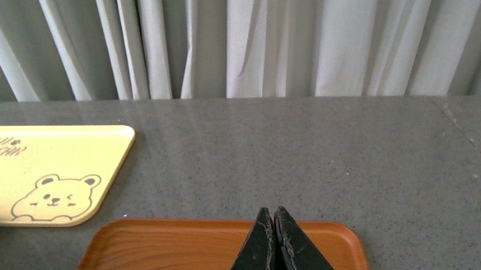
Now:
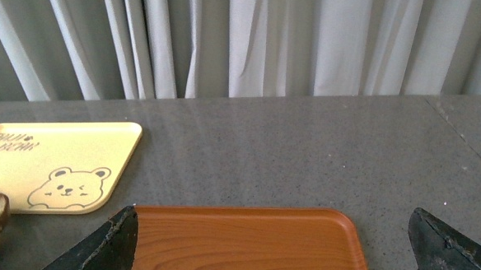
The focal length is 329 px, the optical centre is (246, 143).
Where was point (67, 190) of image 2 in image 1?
[53, 200]
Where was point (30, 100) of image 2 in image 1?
[19, 100]
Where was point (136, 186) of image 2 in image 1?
[127, 195]
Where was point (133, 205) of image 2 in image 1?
[124, 217]
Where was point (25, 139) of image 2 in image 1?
[12, 143]
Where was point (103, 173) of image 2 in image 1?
[93, 181]
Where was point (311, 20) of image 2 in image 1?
[313, 18]
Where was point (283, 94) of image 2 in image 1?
[283, 94]
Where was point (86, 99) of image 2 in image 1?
[78, 99]
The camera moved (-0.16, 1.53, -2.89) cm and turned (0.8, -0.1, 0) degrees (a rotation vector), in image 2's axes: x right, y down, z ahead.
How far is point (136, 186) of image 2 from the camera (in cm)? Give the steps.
Same point in image 1: (127, 195)
Lens distortion: small
Without the rotation = (127, 195) rotated by (-0.8, 0.1, 0) degrees = (127, 200)
Shift in y = 200 - 186 = 14 px
Pixels from centre = 200 - 143 = 57 px
Depth = (focal length * move down - pixels from centre * move ahead) / shift = (329 * 1.53 - 57 * (-2.89)) / 14 = (503.37 - (-164.73)) / 14 = 668.1 / 14 = 47.7 cm
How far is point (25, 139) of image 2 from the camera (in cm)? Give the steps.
Same point in image 1: (12, 143)
Lens distortion: small
Without the rotation = (12, 143) rotated by (-0.8, 0.1, 0) degrees = (13, 148)
Shift in x = 13 - 25 = -12 px
Pixels from centre = 13 - 246 = -233 px
Depth = (focal length * move right - pixels from centre * move ahead) / shift = (329 * (-0.16) - (-233) * (-2.89)) / (-12) = (-52.64 - 673.37) / (-12) = -726.01 / (-12) = 60.5 cm
